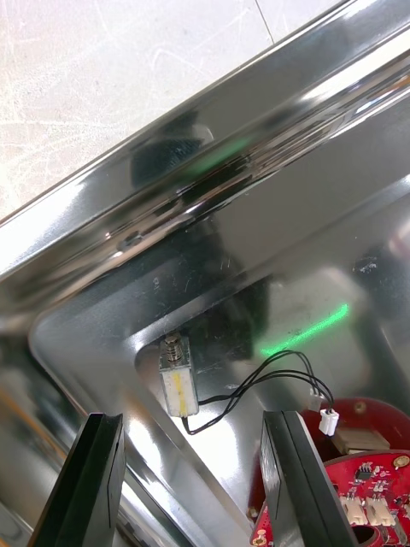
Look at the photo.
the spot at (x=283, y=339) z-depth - 5 inches
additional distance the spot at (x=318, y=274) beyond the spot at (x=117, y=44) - 1 inch
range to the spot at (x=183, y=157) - 3 inches
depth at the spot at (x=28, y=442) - 5 inches
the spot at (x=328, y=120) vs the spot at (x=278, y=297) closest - the spot at (x=328, y=120)
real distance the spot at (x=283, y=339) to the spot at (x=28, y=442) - 4 inches
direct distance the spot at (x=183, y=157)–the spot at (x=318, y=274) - 3 inches
